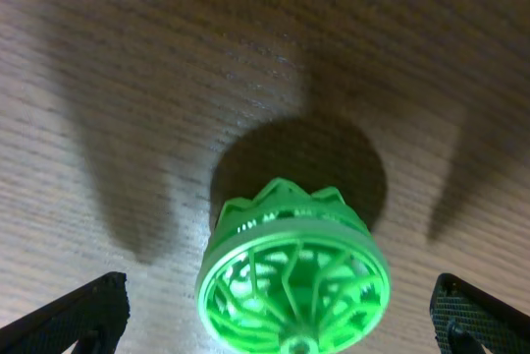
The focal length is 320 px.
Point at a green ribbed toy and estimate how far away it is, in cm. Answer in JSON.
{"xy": [293, 281], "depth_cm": 7.6}
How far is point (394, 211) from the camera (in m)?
0.100
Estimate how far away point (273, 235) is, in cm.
7.2
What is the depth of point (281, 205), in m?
0.079
